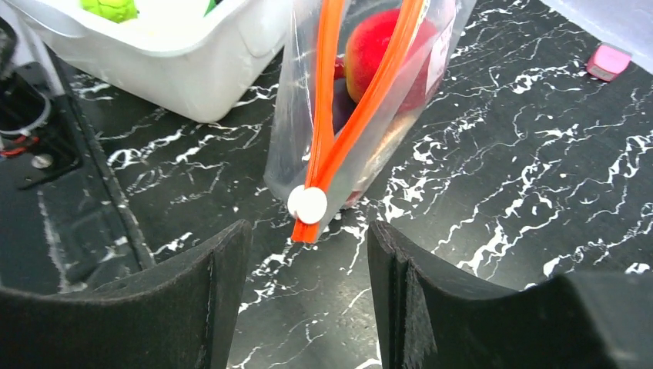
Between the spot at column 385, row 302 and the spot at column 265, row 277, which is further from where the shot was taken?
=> the spot at column 265, row 277
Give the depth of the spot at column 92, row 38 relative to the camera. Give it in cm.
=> 31.4 cm
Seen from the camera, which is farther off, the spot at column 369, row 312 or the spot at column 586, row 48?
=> the spot at column 586, row 48
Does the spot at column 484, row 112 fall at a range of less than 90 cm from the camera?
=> yes
